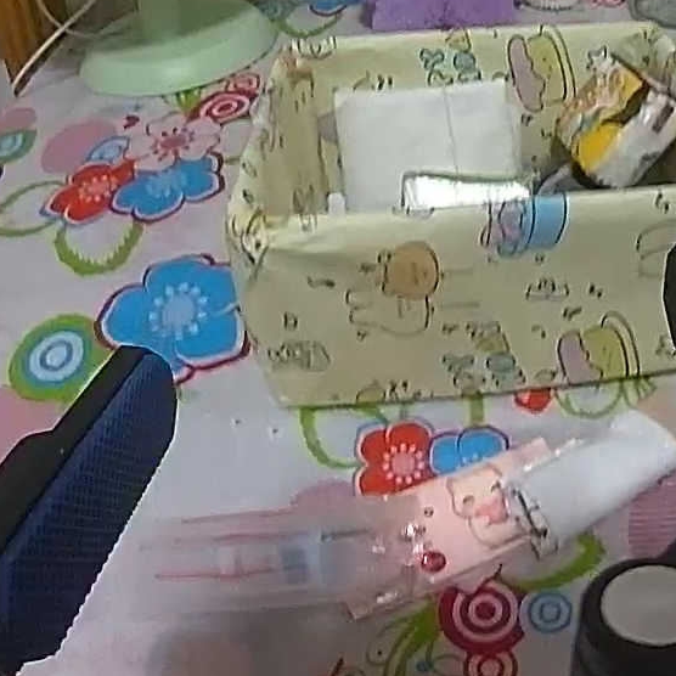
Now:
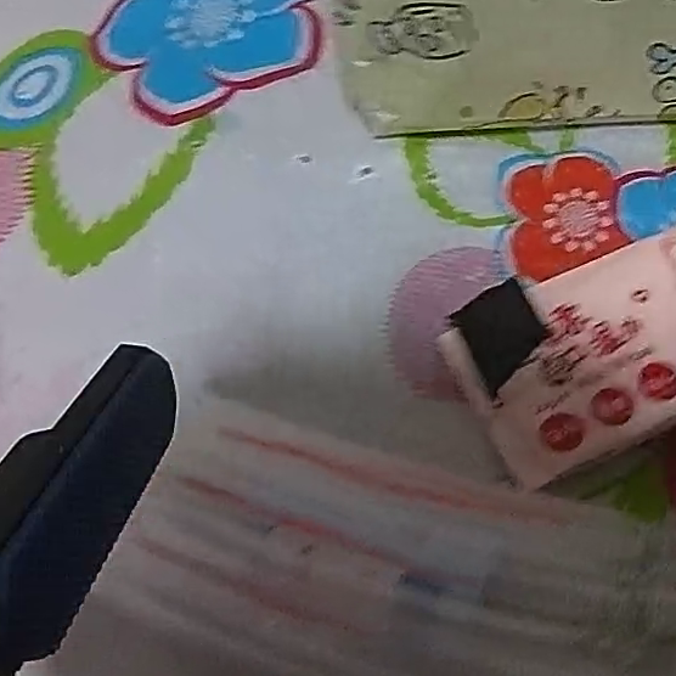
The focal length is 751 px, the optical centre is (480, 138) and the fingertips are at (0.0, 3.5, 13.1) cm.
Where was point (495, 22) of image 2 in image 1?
[340, 351]
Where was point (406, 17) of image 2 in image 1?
[287, 348]
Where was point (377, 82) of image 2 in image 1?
[278, 380]
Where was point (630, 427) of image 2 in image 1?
[415, 586]
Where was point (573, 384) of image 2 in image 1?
[384, 562]
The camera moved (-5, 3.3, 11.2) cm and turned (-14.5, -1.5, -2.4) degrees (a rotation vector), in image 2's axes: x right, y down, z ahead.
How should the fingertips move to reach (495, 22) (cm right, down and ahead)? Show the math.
In image 1: (340, 351)
Lens distortion: too large to triangulate
Depth by eye ~ 16.7 cm
Right of the camera = (x - centre x) * depth / focal length = (495 - 480) * 16.7 / 751 = 0.3 cm
Down from the camera = (y - centre y) * depth / focal length = (22 - 138) * 16.7 / 751 = -2.6 cm
Offset = (right, down, depth) - fingertips = (0.3, -2.6, 16.7) - (0.0, 3.5, 13.1) = (0.3, -6.1, 3.6) cm
Would closing now pinch that exact spot? no
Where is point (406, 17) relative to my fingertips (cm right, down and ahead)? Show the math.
In image 1: (287, 348)
Lens distortion: too large to triangulate
Depth by eye ~ 16.4 cm
Right of the camera = (x - centre x) * depth / focal length = (406 - 480) * 16.4 / 751 = -1.6 cm
Down from the camera = (y - centre y) * depth / focal length = (17 - 138) * 16.4 / 751 = -2.6 cm
Offset = (right, down, depth) - fingertips = (-1.6, -2.6, 16.4) - (0.0, 3.5, 13.1) = (-1.6, -6.1, 3.3) cm
Would closing now pinch that exact spot? no
